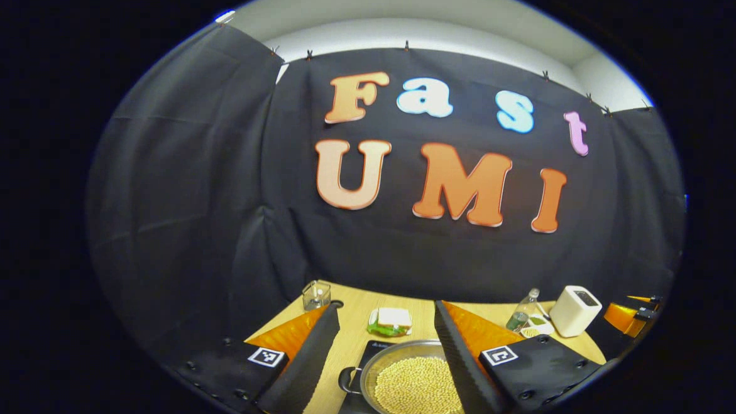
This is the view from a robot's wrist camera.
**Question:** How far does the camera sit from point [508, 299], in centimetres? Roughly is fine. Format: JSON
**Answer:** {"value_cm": 61}

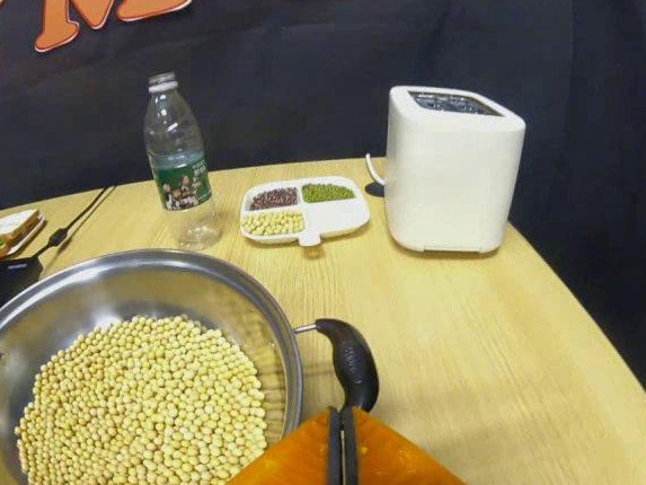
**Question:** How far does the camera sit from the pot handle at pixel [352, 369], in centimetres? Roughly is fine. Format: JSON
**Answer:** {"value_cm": 16}

